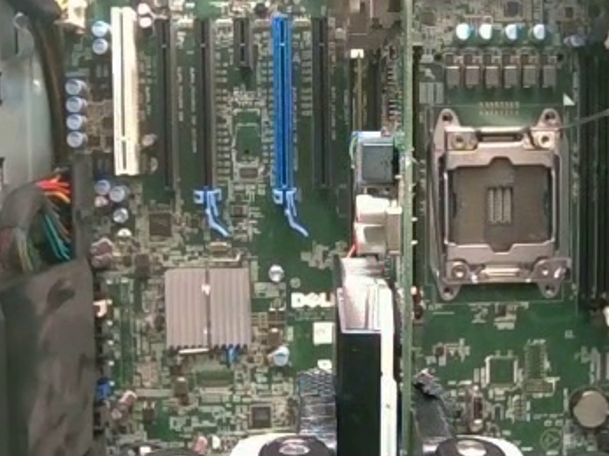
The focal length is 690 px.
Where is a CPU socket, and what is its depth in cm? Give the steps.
Location: (501, 179)
Opposite edges: (497, 127), (501, 283)
Apparent span = sqrt((501 - 497)**2 + (283 - 127)**2) = 156 px
Real span ~ 8.4 cm
Distance from the camera = focal length * real span / apparent span = 690 * 8.4 / 156 = 37.2 cm
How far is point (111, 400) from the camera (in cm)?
37.2
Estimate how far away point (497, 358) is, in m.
0.379
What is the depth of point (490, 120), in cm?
37.2
